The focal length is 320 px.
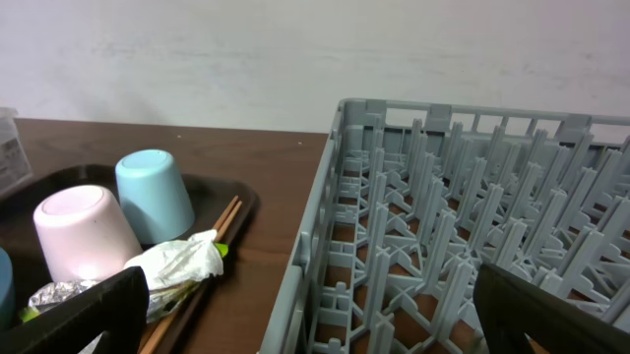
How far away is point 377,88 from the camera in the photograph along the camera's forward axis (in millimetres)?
560

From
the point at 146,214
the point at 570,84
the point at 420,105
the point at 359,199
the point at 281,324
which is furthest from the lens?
the point at 570,84

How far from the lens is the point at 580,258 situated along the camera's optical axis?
0.249 m

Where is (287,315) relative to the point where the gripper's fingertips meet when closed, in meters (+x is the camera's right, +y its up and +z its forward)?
(-0.012, -0.037, 0.069)

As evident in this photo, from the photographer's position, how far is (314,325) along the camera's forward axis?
0.821 feet

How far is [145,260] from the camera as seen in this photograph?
0.881 ft

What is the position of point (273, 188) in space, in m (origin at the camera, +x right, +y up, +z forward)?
(-0.054, -0.018, 0.446)

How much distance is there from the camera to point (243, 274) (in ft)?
1.033

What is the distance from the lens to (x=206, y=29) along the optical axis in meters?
0.536

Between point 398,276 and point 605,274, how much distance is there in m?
0.206

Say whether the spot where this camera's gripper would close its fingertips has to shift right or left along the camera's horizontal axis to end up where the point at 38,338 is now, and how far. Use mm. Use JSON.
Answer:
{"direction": "left", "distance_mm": 49}

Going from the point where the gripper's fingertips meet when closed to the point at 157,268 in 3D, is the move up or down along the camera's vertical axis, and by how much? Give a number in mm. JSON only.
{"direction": "down", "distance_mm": 42}

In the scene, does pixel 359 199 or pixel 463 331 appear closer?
pixel 463 331

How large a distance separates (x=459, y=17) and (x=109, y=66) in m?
0.610

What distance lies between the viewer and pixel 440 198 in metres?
0.332

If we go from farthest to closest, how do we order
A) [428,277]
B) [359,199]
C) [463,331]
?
[359,199] > [428,277] > [463,331]

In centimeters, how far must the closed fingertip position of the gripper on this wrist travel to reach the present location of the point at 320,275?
18.6

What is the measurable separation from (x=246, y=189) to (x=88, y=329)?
14.35 inches

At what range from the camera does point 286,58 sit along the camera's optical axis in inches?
21.63

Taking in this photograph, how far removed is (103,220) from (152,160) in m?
0.080

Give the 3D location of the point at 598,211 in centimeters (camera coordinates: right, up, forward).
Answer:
(35.1, -4.4, 38.7)

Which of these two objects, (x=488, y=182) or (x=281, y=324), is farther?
(x=488, y=182)

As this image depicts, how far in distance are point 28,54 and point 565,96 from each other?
0.961 m

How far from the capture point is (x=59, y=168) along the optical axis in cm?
48.2

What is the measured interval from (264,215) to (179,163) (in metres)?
0.198

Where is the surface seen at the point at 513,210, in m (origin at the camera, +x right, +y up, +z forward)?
(0.233, -0.041, 0.368)

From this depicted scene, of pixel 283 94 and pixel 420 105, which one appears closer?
pixel 420 105
